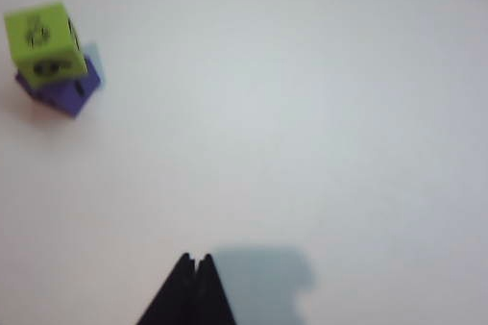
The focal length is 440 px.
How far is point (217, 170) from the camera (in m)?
0.437
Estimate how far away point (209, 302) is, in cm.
8.3
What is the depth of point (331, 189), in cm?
43.5
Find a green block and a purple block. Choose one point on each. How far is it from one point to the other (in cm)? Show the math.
Green block: at (45, 51), depth: about 37.1 cm
Purple block: at (66, 95), depth: about 41.5 cm
Gap across the image: about 3.7 cm
Depth gap = 41.5 - 37.1 = 4.4 cm
Distance = sqrt(gap across the image^2 + depth gap^2) = sqrt(3.7^2 + 4.4^2) = 5.7 cm
